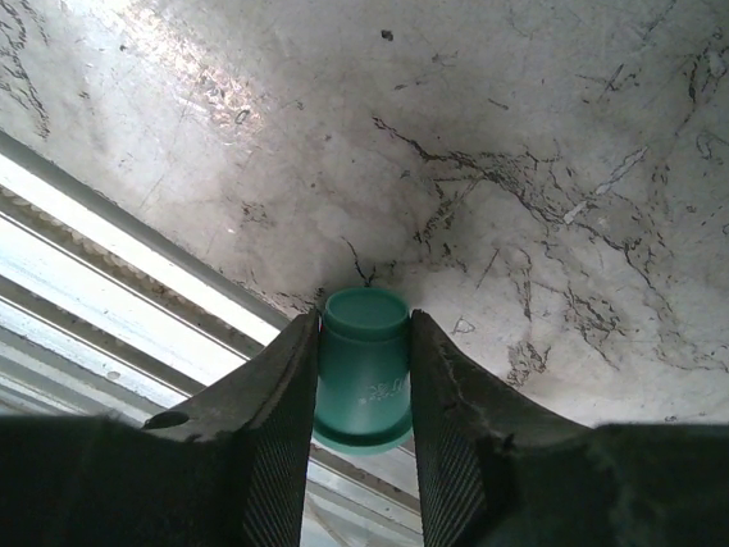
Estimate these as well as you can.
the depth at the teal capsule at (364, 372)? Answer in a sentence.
It's roughly 13.3 cm from the lens.

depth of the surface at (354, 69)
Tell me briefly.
Somewhere near 11.7 cm.

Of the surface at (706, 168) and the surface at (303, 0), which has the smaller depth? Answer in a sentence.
The closer one is the surface at (303, 0).

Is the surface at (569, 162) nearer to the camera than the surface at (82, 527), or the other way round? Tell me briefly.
Should be the surface at (82, 527).

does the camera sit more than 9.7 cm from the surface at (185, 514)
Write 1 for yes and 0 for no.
0

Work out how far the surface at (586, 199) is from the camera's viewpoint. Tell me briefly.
Roughly 13.8 cm from the viewpoint.

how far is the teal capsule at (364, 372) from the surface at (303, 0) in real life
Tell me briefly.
Straight line: 9.0 cm.

